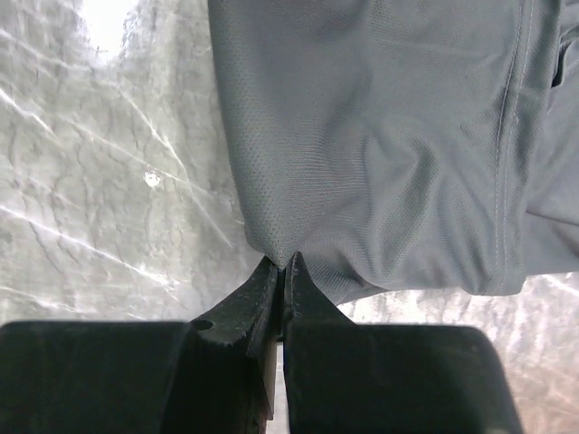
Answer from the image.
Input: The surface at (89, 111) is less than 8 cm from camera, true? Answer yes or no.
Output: no
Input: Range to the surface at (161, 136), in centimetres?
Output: 17.7 cm from the camera.
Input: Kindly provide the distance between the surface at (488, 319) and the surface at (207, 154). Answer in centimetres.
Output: 23.6 cm or so.
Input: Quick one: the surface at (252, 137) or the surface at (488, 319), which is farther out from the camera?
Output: The farther one is the surface at (488, 319).
